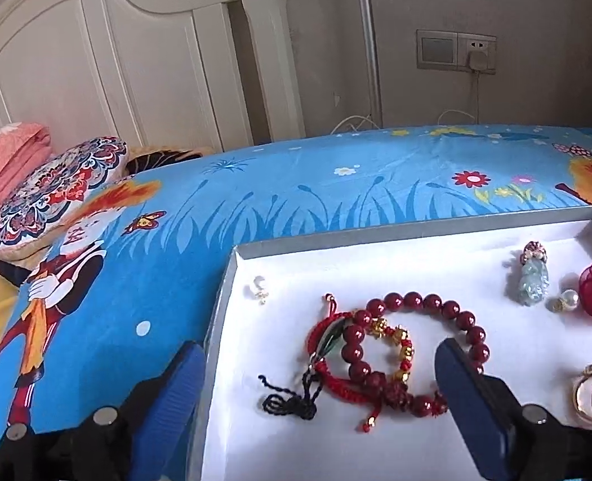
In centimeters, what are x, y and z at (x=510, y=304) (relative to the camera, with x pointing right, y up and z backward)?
(13.3, -3.9, -18.5)

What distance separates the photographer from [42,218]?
503mm

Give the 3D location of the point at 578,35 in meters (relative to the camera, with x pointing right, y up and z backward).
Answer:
(0.601, 0.464, -0.464)

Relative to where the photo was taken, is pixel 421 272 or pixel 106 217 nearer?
pixel 421 272

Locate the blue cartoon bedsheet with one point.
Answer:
(299,189)

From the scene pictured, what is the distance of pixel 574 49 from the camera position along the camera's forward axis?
1.607 feet

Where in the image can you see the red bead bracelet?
(406, 352)

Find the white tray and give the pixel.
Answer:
(322,471)

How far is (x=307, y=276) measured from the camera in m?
0.227

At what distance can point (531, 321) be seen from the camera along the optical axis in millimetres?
172

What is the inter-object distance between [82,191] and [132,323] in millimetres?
429

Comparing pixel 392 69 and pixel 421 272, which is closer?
pixel 421 272

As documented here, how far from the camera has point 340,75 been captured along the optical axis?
694mm

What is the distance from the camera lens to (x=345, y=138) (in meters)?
0.409

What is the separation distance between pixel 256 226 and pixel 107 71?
0.770 m

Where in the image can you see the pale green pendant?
(532,282)

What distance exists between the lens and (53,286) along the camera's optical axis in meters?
0.280

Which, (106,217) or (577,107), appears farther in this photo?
(577,107)

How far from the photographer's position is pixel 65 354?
219mm

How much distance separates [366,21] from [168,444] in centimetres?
67.0

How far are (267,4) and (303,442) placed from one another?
70.3 centimetres
